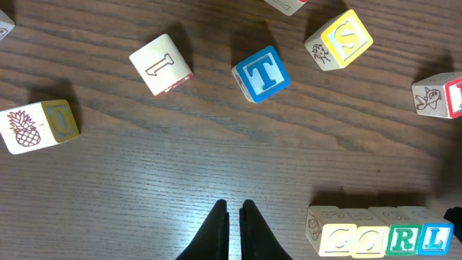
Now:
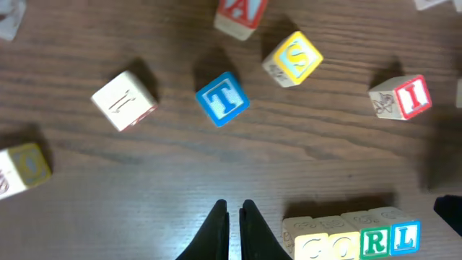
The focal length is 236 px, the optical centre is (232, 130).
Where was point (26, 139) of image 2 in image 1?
[58, 94]
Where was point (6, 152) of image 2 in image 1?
[39, 104]
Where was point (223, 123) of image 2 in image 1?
[261, 99]
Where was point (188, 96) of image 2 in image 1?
[224, 69]
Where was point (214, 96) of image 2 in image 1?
[255, 70]
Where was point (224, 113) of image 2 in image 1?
[262, 89]
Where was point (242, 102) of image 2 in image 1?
[282, 79]
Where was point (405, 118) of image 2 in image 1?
[451, 116]
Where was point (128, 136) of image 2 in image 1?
[158, 103]
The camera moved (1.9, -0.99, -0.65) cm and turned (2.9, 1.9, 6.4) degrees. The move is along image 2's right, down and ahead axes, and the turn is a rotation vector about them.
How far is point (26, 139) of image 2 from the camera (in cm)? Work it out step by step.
In image 1: (58, 94)
Lens distortion: small
Without the rotation = (58, 94) rotated by (-2.9, -1.9, -6.4) degrees = (44, 126)
Parallax in x = 44 − 26 = 18 px
Pixels from centre = 44 − 232 = -188 px
Depth = (focal length × move right − pixels from centre × move ahead) ÷ parallax = (236 × 1.9 − (-188) × (-0.65)) ÷ 18 = (448.4 − 122.2) ÷ 18 = 326.2 ÷ 18 = 18.1 cm
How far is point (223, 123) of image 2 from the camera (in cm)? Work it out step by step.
In image 1: (261, 99)
Lens distortion: small
Without the rotation = (261, 99) rotated by (-2.9, -1.9, -6.4) degrees = (250, 109)
Parallax in x = 250 − 223 = 27 px
Pixels from centre = 250 − 232 = 18 px
Depth = (focal length × move right − pixels from centre × move ahead) ÷ parallax = (236 × 1.9 − 18 × (-0.65)) ÷ 27 = (448.4 − (-11.7)) ÷ 27 = 460.1 ÷ 27 = 17.0 cm
